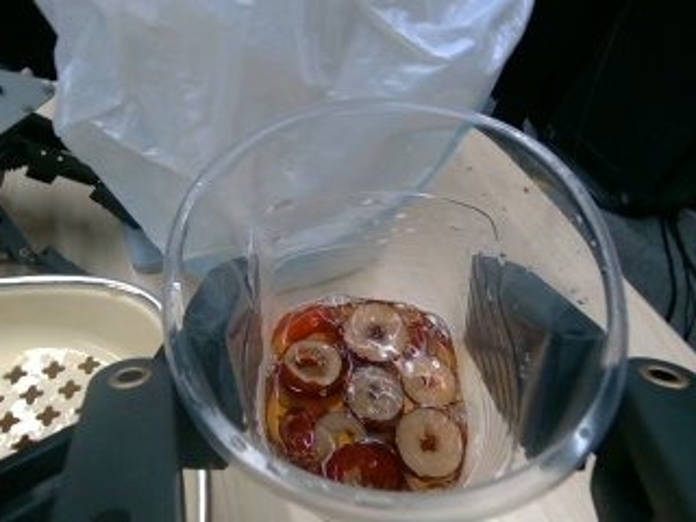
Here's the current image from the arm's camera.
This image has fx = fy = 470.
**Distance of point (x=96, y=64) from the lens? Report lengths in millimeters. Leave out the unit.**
216

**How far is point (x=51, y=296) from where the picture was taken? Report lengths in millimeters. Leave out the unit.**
170

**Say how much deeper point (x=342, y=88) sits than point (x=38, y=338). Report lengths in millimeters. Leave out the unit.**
39

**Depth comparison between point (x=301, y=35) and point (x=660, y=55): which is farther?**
point (x=660, y=55)

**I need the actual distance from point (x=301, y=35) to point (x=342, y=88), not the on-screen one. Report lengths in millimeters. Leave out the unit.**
33

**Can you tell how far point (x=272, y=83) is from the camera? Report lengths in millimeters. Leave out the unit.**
199

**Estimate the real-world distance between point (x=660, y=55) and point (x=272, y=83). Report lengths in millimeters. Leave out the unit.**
1608

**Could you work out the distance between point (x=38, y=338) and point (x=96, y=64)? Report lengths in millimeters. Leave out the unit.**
129

